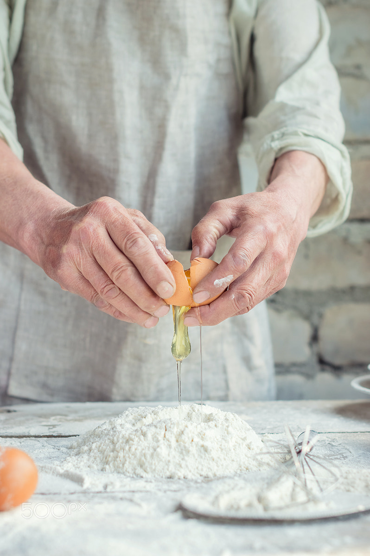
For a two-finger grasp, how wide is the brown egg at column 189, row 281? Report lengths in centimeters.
4.7 centimeters or so.
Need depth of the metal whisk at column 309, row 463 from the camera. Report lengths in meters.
Estimated at 0.557 meters.
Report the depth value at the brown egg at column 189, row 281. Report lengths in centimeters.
Maybe 59.8 centimeters.
